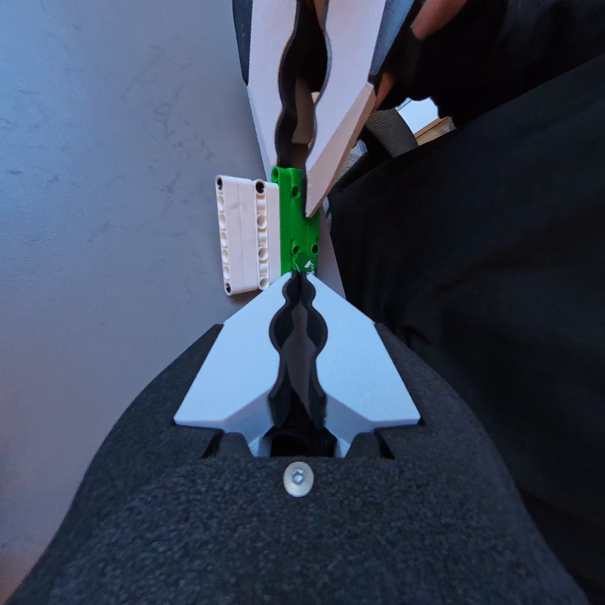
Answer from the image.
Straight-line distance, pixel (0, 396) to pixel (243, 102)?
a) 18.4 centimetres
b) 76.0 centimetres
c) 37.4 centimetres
a

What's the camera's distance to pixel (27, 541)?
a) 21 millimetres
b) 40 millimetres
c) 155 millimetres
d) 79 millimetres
d

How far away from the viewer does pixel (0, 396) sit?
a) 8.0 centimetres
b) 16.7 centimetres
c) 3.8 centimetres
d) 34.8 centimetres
a

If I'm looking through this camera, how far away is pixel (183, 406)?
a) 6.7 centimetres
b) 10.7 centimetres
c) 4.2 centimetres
a

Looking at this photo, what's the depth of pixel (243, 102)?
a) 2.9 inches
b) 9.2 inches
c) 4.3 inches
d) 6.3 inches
d

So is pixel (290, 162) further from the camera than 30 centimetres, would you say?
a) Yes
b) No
b

